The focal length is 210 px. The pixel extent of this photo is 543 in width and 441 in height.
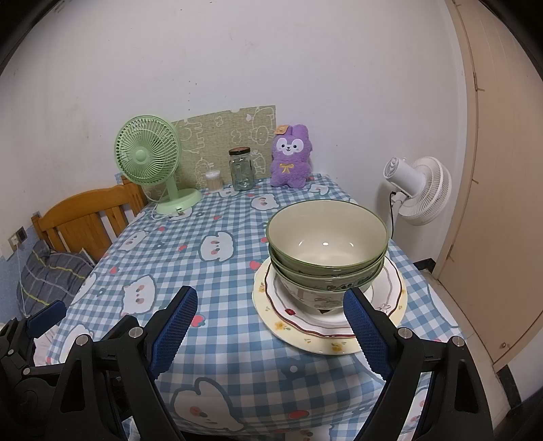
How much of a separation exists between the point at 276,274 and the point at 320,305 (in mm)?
89

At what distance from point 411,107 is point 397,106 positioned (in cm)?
8.9

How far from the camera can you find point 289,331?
204mm

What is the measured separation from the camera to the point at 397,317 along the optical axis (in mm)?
194

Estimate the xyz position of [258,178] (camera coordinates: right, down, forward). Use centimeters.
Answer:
(-4.4, -20.7, 77.4)

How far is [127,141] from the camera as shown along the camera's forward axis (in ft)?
1.431

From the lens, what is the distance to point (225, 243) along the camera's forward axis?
437 mm

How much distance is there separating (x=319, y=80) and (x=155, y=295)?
0.810m

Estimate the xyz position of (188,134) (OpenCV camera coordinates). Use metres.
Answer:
(-0.296, -0.356, 0.656)

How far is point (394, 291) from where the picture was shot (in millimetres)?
218

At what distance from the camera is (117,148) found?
454 mm

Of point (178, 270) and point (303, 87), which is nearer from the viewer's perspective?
point (178, 270)

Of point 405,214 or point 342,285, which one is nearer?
point 342,285

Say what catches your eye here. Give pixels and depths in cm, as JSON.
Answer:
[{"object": "tabletop", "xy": [238, 366], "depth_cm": 21.0}]

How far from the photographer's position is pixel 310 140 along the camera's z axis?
715 mm

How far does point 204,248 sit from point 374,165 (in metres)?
0.755

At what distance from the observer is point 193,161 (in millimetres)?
710

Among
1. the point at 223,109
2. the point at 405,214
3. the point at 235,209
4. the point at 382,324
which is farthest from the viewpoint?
the point at 405,214
